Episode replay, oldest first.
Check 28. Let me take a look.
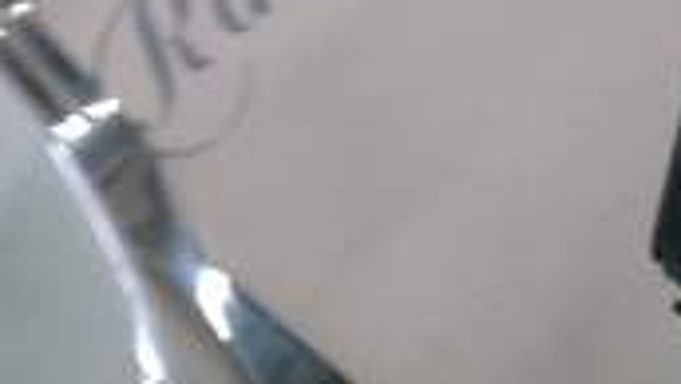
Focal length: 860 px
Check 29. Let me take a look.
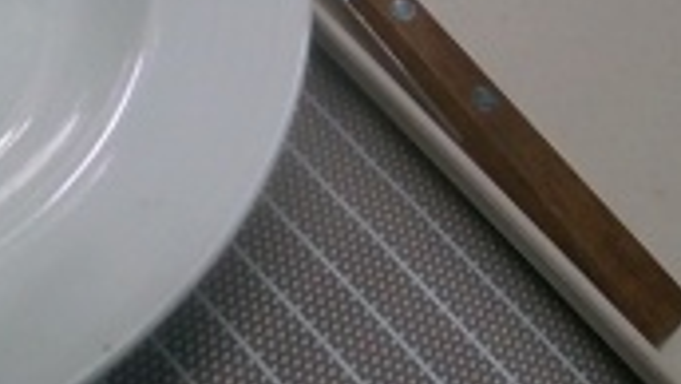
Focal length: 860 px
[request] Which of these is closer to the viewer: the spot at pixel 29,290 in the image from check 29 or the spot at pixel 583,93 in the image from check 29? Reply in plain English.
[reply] The spot at pixel 29,290 in the image from check 29 and the spot at pixel 583,93 in the image from check 29 differ in depth, and the closer of them is the spot at pixel 29,290 in the image from check 29.
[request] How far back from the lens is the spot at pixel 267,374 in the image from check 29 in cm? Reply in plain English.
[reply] The distance between the lens and the spot at pixel 267,374 in the image from check 29 is 16.1 cm.
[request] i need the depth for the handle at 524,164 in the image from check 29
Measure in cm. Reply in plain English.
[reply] Relative to the camera, the handle at 524,164 in the image from check 29 sits at a depth of 18.7 cm.
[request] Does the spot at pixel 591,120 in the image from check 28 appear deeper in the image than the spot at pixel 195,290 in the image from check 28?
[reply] yes
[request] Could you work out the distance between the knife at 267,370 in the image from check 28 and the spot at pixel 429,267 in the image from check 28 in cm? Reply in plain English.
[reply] From the knife at 267,370 in the image from check 28 to the spot at pixel 429,267 in the image from check 28 it is 3.6 cm.
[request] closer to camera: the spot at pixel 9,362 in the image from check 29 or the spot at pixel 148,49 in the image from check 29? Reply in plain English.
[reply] The nearer to the camera, of the spot at pixel 9,362 in the image from check 29 and the spot at pixel 148,49 in the image from check 29, is the spot at pixel 9,362 in the image from check 29.
